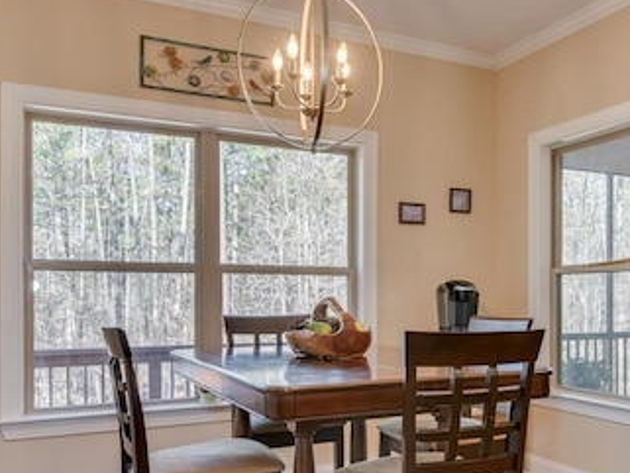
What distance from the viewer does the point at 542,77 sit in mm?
4136

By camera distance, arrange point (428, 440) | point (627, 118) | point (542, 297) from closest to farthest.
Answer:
point (428, 440)
point (627, 118)
point (542, 297)

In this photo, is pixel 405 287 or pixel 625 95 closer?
pixel 625 95

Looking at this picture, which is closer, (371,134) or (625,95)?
(625,95)

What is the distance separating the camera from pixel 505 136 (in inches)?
176

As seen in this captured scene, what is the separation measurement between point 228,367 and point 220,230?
5.54 ft

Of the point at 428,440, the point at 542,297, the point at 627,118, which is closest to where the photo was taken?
the point at 428,440

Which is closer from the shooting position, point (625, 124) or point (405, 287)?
point (625, 124)

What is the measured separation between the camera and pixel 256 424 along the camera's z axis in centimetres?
278

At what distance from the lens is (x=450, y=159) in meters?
4.43

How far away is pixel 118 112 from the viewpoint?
12.2ft

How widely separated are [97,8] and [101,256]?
1.24m

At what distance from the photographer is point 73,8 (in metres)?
3.71

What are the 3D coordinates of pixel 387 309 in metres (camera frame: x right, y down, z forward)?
(0.45, 0.45, 4.15)

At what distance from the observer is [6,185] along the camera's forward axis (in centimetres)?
351

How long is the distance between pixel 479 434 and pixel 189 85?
9.04ft

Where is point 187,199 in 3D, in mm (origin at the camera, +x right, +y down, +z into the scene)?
(-671, -192, 3899)

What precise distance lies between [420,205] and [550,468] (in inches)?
71.5

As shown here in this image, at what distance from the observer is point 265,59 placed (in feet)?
13.3

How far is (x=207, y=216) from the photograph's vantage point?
153 inches

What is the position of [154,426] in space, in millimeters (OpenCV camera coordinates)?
(-823, 1000, 3647)

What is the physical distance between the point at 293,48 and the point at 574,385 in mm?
2601

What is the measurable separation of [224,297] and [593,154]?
2.28 metres
